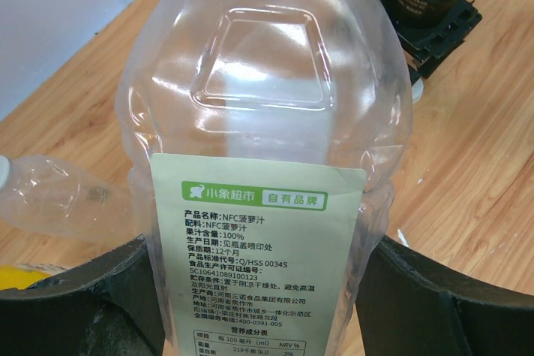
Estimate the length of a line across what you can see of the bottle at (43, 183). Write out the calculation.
Physical span: about 5.7 cm
Edge pixels: (35, 231), (48, 157)
Apparent span = sqrt((48 - 35)^2 + (231 - 157)^2) = 75 px
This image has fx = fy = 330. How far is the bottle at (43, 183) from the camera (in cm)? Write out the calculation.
Distance = focal length * physical span / apparent span = 330 * 5.7 / 75 = 25.1 cm
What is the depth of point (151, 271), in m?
0.103
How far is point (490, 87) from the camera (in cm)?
36.5
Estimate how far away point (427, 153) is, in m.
0.352
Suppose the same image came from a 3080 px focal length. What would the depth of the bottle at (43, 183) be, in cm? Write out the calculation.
Distance = focal length * physical span / apparent span = 3080 * 5.7 / 75 = 234.1 cm
